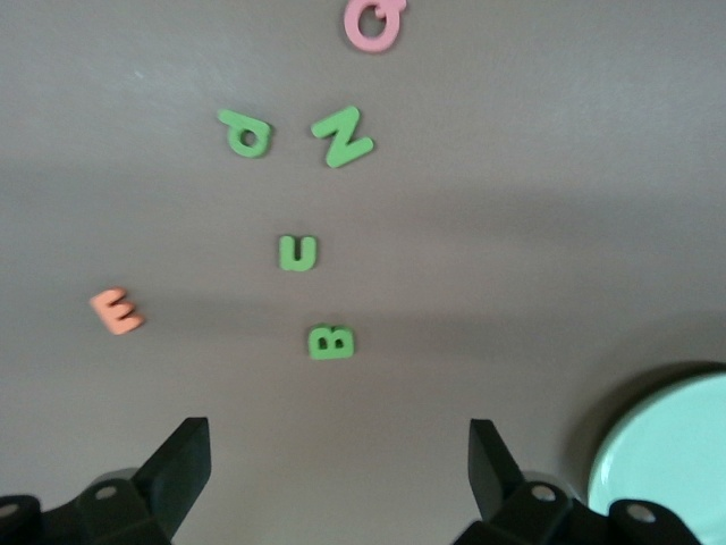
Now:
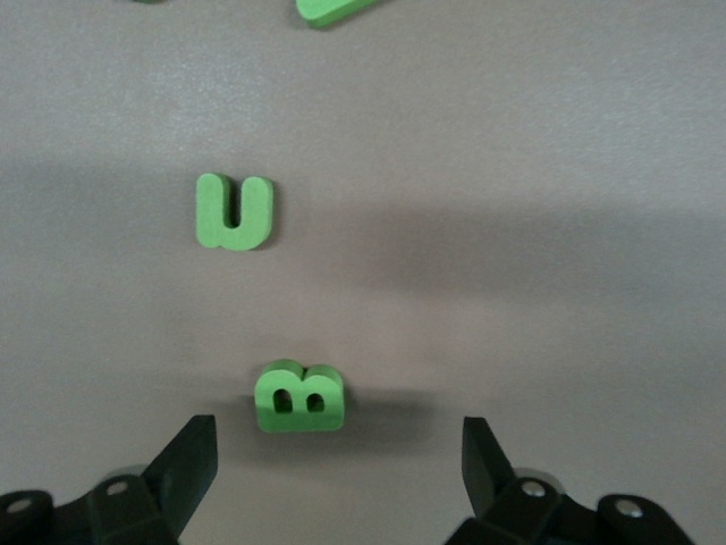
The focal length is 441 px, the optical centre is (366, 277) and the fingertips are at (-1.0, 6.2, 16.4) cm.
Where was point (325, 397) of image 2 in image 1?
[344, 340]
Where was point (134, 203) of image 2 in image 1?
[245, 248]
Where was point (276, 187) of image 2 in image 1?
[318, 241]
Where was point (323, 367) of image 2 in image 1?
[343, 326]
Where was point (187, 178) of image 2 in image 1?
[273, 236]
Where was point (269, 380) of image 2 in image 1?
[315, 333]
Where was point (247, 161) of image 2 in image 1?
[304, 228]
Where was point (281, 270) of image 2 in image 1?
[322, 279]
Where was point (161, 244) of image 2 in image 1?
[261, 269]
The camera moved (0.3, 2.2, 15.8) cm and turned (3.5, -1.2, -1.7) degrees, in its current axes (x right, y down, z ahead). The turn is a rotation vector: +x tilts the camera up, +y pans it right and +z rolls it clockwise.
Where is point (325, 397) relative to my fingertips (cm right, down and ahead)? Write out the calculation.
In image 1: (344, 340)
Lens distortion: small
Corrected for the turn = (344, 340) rotated by (-3.5, 1.2, 1.7) degrees = (351, 367)
Disparity in y = 367 - 397 = -30 px
Pixels from centre = 367 - 277 = 90 px
Depth = (focal length * move down - pixels from centre * move ahead) / disparity = (441 * 2.2 - 90 * 15.8) / (-30) = (970.2 - 1422) / (-30) = -451.8 / (-30) = 15.1 cm
Right of the camera = (x - centre x) * depth / focal length = (325 - 366) * 15.1 / 441 = -1.4 cm
Down from the camera = (y - centre y) * depth / focal length = (397 - 277) * 15.1 / 441 = 4.1 cm
Offset = (right, down, depth) - fingertips = (-1.4, 4.1, 15.1) - (-1.0, 6.2, 16.4) = (-0.4, -2.1, -1.3) cm
Between the fingers? no
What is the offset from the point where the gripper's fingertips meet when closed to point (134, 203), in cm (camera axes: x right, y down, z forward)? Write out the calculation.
In image 1: (245, 248)
Lens distortion: small
Corrected for the turn = (245, 248) rotated by (-3.5, 1.2, 1.7) degrees = (256, 272)
Disparity in x = 256 - 134 = 122 px
Pixels from centre = 256 - 366 = -110 px
Depth = (focal length * move right - pixels from centre * move ahead) / disparity = (441 * 0.3 - (-110) * 15.8) / 122 = (132.3 - (-1738)) / 122 = 1870.3 / 122 = 15.3 cm
Right of the camera = (x - centre x) * depth / focal length = (134 - 366) * 15.3 / 441 = -8.0 cm
Down from the camera = (y - centre y) * depth / focal length = (203 - 277) * 15.3 / 441 = -2.6 cm
Offset = (right, down, depth) - fingertips = (-8.0, -2.6, 15.3) - (-1.0, 6.2, 16.4) = (-7.0, -8.8, -1.1) cm
Between the fingers? no
